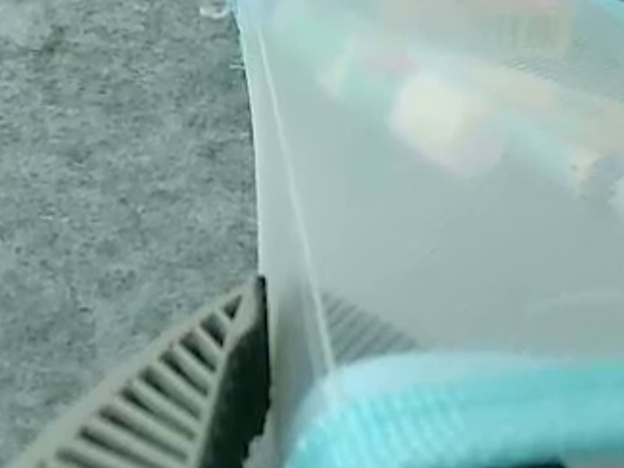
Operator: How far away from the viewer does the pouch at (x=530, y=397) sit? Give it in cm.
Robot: 9.7 cm
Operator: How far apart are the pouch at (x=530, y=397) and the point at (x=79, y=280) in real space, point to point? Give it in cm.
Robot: 13.5 cm
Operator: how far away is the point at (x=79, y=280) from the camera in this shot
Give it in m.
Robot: 0.207 m
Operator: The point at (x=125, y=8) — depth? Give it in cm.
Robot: 25.2 cm
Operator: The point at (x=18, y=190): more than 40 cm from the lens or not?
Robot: no
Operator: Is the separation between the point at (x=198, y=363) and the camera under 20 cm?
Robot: yes
